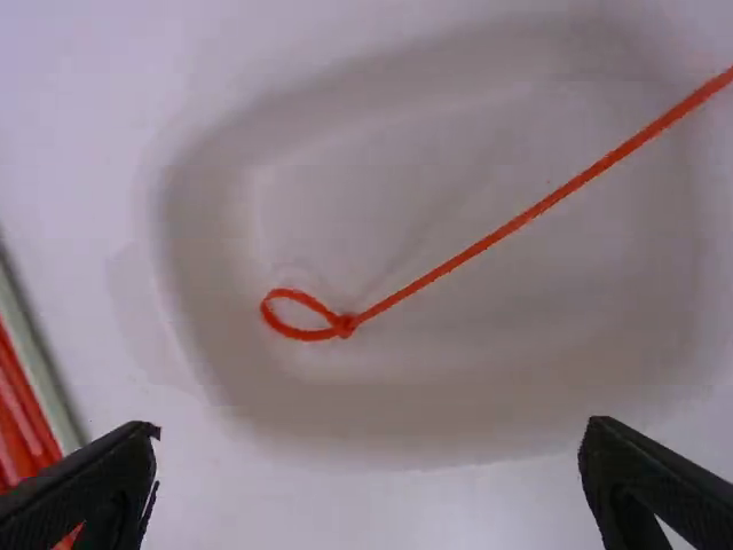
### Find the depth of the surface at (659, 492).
~2.8 inches

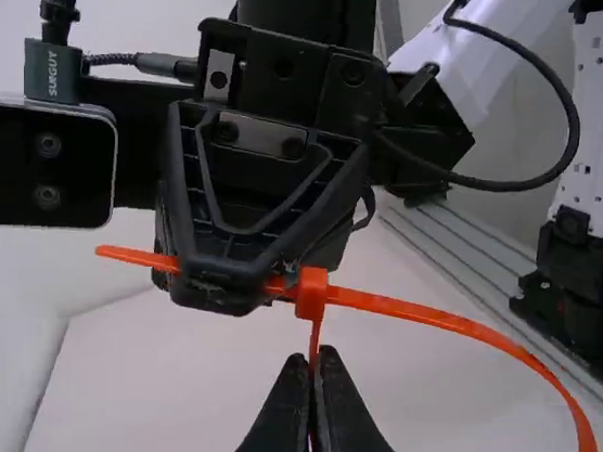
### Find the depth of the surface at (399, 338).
~23.7 inches

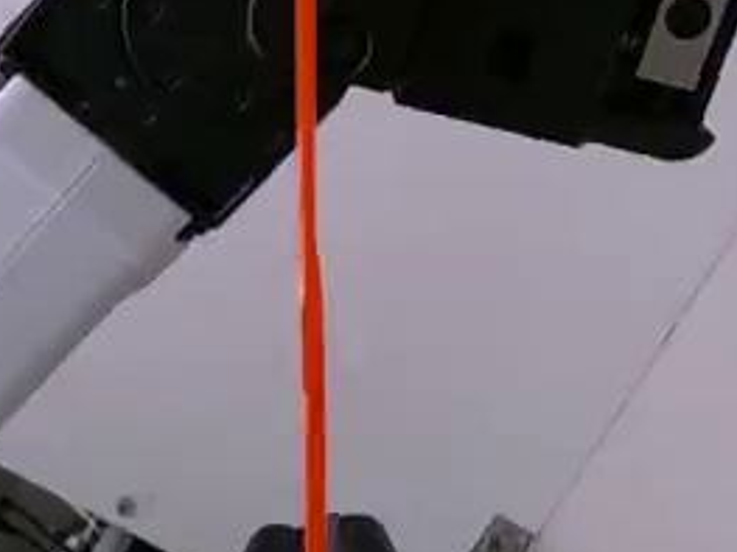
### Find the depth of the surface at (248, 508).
~34.6 inches

